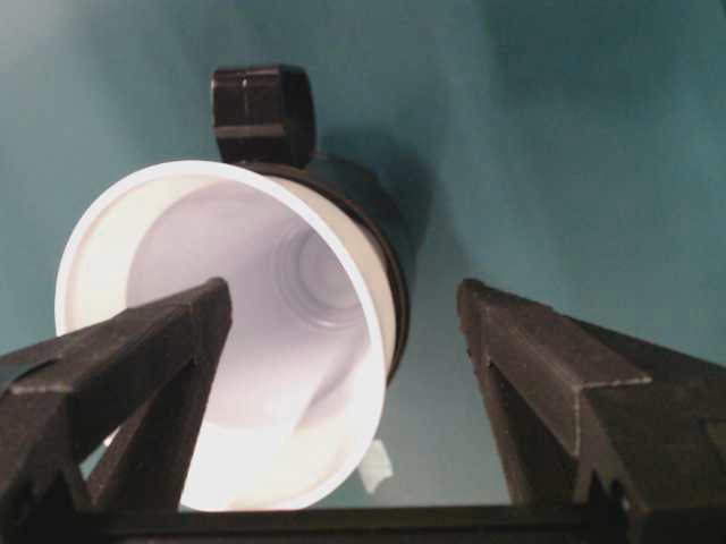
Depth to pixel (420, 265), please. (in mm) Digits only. 242
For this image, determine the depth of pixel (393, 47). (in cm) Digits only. 22.5
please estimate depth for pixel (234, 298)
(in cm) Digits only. 20.9
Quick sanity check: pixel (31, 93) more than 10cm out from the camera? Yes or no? yes
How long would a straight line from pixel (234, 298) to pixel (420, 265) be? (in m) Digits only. 0.065
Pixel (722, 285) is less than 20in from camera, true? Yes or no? yes
